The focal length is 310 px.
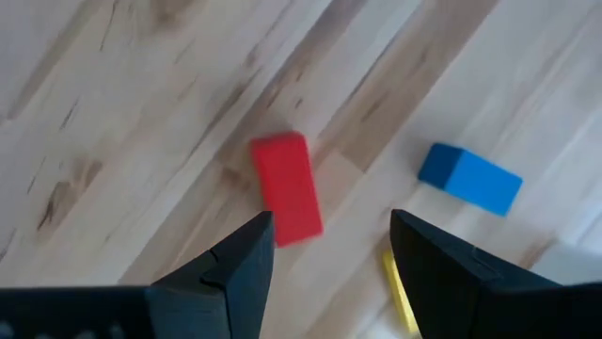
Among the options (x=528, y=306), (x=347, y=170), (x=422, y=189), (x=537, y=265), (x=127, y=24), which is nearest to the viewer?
(x=528, y=306)

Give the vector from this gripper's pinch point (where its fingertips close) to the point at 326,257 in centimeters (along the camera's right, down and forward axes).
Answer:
(0.3, 4.3, 10.8)

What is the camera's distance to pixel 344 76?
188 millimetres

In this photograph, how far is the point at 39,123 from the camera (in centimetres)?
15.2

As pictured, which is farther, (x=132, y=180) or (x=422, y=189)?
(x=422, y=189)

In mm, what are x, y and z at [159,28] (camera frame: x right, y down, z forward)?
(-76, -73, 156)

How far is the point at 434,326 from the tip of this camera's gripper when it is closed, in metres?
0.044

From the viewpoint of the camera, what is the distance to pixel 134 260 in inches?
7.17

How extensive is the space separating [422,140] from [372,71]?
6.2cm

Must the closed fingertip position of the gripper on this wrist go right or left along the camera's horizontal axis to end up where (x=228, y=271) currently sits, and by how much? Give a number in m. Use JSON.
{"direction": "left", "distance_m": 0.027}

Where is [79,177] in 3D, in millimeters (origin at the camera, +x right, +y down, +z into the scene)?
(-123, 4, 163)

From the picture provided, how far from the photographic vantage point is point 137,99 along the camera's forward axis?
0.161 meters

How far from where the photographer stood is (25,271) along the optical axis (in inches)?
6.62

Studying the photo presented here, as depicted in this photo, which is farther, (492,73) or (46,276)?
(492,73)

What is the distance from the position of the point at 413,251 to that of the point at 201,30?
15.0 cm

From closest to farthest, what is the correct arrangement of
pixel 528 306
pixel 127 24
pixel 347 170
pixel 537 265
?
pixel 528 306
pixel 127 24
pixel 347 170
pixel 537 265

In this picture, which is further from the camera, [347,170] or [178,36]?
[347,170]

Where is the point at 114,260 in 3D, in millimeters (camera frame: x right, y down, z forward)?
(-115, 53, 179)

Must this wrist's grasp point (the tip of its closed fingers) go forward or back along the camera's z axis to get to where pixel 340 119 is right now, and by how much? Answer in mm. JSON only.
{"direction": "forward", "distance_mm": 85}

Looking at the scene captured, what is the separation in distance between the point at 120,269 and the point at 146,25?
0.457ft

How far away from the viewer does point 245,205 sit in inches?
7.55

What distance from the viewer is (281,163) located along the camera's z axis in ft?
0.536

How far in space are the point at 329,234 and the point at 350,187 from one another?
36 millimetres

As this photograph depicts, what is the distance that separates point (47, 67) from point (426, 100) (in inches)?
8.55

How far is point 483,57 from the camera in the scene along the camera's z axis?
212mm

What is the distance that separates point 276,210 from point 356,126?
0.251 ft

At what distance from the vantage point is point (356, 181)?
0.208 meters
